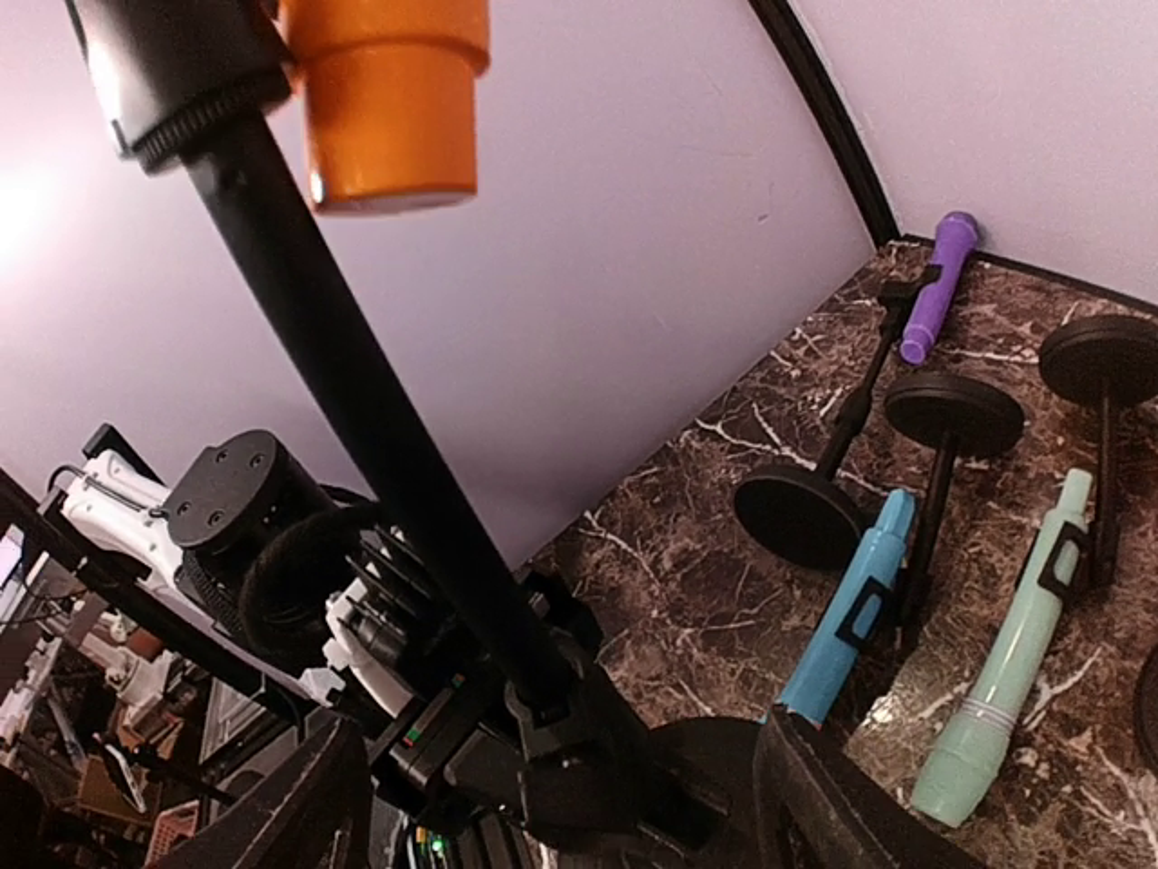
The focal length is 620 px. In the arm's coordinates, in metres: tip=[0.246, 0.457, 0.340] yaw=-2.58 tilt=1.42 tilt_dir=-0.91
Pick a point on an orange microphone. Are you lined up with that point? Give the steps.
Orange microphone: pixel (388, 67)
Going straight down, the gripper lands at: (627, 786)
Offset right in the picture ≈ 0.035 m, ignoring height (the point only appears left of the landing spot because of the viewpoint)
Offset up in the picture ≈ 0.037 m
Picture right, in the arm's axes = (cos(yaw), sin(yaw)) = (cos(-2.58), sin(-2.58)) = (-0.846, -0.533)
Picture up, in the arm's axes = (-sin(yaw), cos(yaw)) = (0.533, -0.846)
Move = offset right × picture right + offset up × picture up = 0.035 × (-0.846, -0.533) + 0.037 × (0.533, -0.846) = (-0.010, -0.050) m
Target = tip + move = (0.246, 0.457) + (-0.010, -0.050) = (0.236, 0.407) m
Length of the move = √((-0.010)² + (-0.050)²) = 0.051 m
Lined up (within 0.02 m)? 0.051 ≥ 0.02, so no
